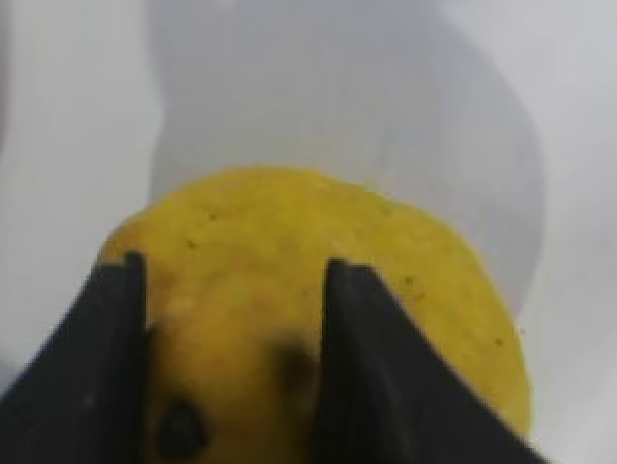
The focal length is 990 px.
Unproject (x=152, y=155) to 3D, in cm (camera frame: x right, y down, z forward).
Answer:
(-3.2, -1.6, 20.1)

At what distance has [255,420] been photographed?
11.1cm

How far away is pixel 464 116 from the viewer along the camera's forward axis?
191mm

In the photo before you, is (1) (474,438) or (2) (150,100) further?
(2) (150,100)

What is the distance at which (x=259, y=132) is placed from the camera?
0.197 metres

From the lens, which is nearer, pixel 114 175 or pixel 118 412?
pixel 118 412

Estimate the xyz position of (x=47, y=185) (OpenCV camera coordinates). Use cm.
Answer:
(-5.5, -1.0, 20.5)

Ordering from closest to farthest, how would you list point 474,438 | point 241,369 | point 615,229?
point 474,438 < point 241,369 < point 615,229

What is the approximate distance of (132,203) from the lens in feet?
0.664

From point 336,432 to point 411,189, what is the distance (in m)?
0.093

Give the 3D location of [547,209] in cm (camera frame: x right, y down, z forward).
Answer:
(4.5, -0.4, 19.1)

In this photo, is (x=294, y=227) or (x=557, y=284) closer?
(x=294, y=227)

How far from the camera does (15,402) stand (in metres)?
0.087

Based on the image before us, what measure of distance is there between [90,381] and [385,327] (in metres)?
0.030

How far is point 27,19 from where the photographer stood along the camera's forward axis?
0.658 ft

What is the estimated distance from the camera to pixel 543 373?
19.6 centimetres

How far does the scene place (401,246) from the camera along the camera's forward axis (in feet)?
0.485

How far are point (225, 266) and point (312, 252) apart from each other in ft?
0.041

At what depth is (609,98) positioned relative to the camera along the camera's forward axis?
7.35 inches

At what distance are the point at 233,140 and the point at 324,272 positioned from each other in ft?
0.272

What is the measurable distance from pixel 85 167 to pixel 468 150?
0.077 metres

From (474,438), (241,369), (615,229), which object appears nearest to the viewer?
(474,438)
